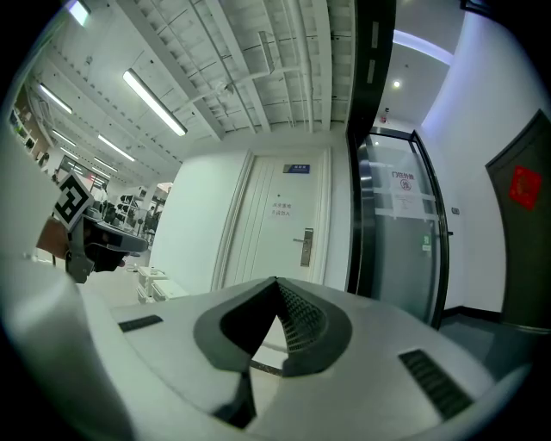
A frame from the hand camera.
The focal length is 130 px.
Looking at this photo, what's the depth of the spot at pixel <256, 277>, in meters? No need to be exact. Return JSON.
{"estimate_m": 1.17}
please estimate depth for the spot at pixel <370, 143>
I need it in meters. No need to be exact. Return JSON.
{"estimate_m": 1.15}
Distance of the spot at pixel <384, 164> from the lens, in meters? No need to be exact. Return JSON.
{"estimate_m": 1.03}
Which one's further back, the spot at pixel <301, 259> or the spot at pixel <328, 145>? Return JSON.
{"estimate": "spot at pixel <328, 145>"}
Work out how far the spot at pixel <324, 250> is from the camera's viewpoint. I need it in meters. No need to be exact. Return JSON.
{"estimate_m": 1.07}
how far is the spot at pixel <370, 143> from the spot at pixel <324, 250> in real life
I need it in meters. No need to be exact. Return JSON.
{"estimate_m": 1.27}
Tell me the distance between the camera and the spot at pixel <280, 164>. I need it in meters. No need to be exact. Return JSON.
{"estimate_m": 1.57}
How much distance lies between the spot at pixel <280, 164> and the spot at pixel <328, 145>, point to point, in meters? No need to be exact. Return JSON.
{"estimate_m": 0.67}
